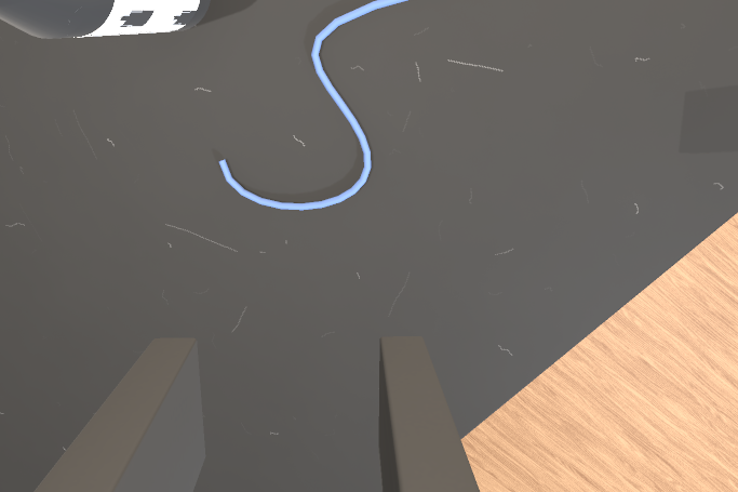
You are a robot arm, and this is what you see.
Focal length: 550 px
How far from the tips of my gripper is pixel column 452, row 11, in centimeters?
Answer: Around 27.9 cm, I'd say.
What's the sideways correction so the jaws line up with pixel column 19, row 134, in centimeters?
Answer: 23.3 cm to the left, more or less.
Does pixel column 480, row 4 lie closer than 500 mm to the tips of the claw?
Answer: yes
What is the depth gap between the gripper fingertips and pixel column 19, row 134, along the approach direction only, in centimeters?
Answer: Pixel column 19, row 134 is 32.6 cm ahead.
